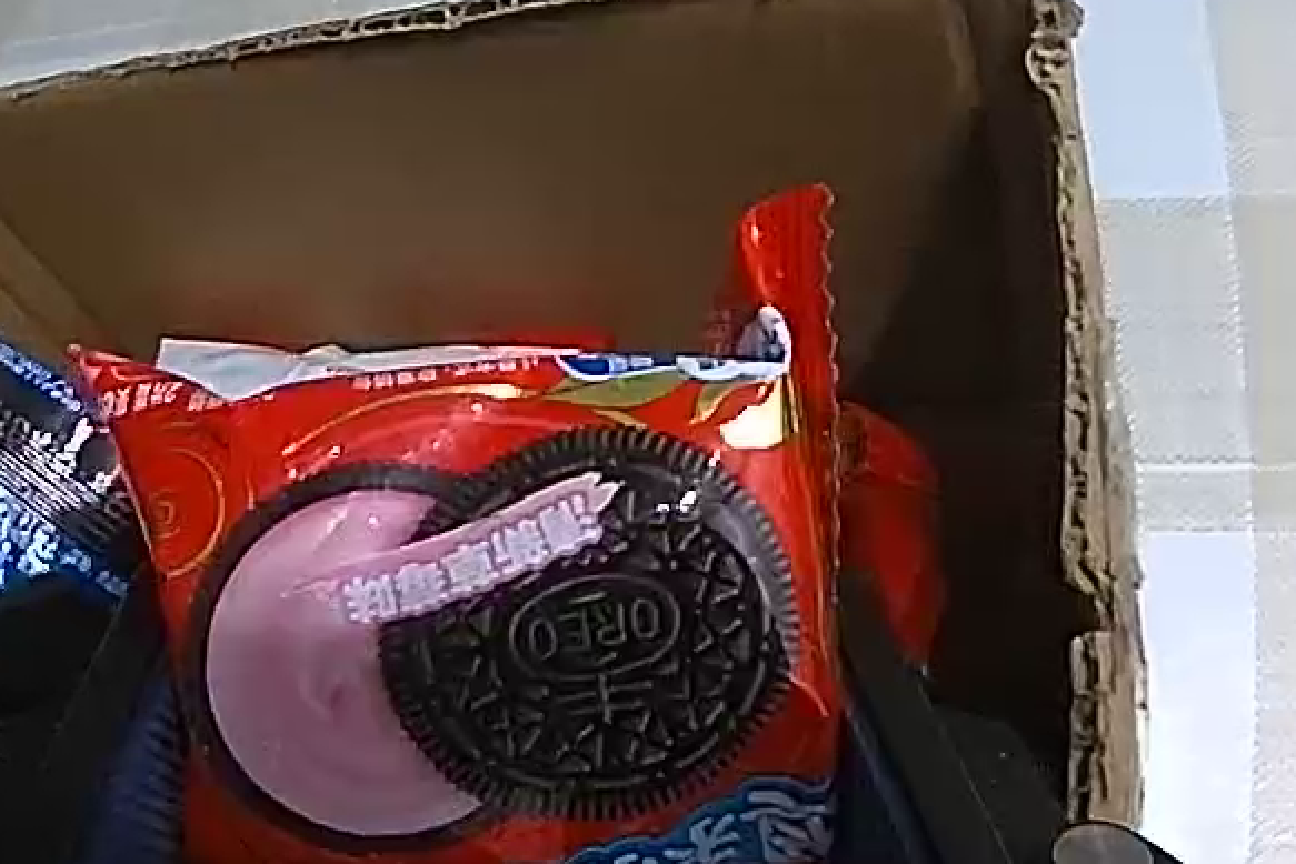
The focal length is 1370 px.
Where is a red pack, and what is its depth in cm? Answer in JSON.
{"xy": [492, 616], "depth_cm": 9.7}
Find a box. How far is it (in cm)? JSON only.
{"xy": [552, 165], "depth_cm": 21.5}
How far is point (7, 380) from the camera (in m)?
0.170
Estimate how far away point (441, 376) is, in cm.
10.5
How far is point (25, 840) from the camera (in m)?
0.076
